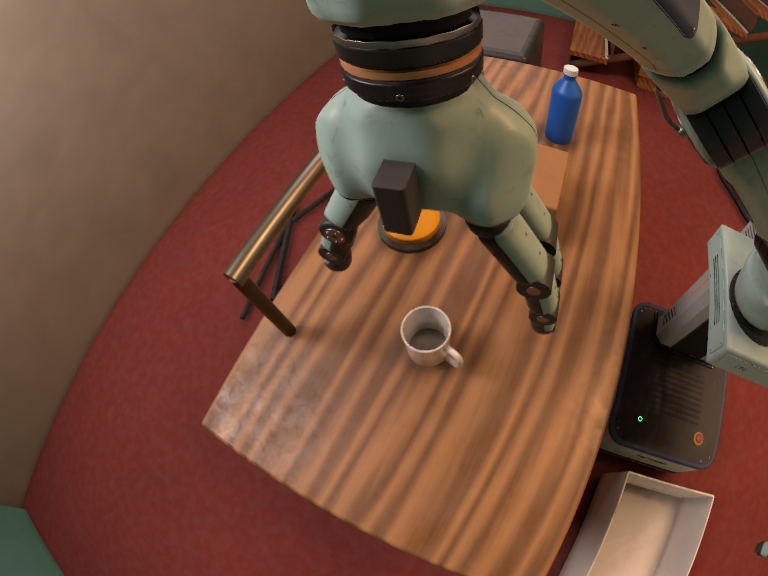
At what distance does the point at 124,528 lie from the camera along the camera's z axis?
119.9 centimetres

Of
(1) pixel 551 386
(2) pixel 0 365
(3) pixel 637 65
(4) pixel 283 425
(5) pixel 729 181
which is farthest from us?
(3) pixel 637 65

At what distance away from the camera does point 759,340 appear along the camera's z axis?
0.42 m

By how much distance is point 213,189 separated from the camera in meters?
2.20

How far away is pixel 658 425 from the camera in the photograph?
0.91m

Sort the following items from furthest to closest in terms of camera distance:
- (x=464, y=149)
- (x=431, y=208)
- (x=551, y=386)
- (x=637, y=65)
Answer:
1. (x=637, y=65)
2. (x=551, y=386)
3. (x=431, y=208)
4. (x=464, y=149)

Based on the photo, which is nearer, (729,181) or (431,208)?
(431,208)

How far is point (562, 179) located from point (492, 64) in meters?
0.74

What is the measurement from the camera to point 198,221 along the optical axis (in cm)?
207.0

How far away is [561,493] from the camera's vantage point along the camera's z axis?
1.577 ft

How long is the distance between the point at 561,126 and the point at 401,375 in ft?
2.37

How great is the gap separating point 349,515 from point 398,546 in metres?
0.10

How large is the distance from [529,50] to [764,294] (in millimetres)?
1211

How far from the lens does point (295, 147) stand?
2247 mm

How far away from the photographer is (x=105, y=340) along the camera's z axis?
5.766ft

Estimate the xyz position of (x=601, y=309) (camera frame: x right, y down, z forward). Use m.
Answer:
(0.421, 0.042, 0.619)

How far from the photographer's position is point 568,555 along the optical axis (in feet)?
3.14

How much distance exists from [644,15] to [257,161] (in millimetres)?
2463

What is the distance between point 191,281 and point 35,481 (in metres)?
1.83

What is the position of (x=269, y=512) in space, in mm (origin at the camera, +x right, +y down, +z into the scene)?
(-455, 893, 1212)

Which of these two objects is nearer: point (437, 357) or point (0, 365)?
point (437, 357)

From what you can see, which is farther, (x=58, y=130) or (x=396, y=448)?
(x=58, y=130)

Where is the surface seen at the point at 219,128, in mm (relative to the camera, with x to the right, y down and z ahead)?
(-1144, -1109, 2192)
